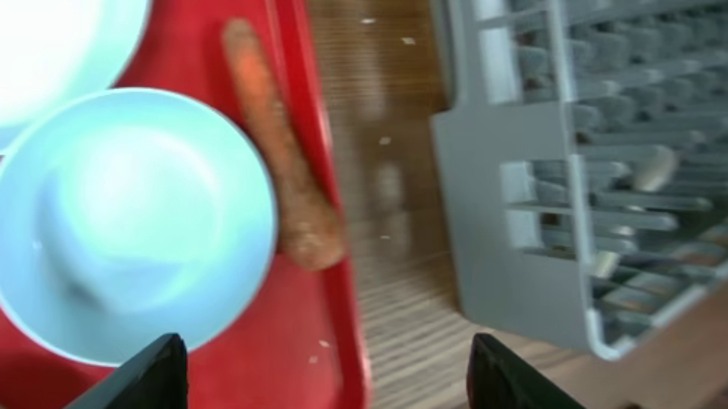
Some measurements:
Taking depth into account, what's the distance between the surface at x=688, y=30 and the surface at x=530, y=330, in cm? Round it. ~36 centimetres.
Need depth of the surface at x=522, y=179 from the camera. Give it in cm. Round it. ~31 centimetres.
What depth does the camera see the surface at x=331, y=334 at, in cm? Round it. ~31 centimetres.
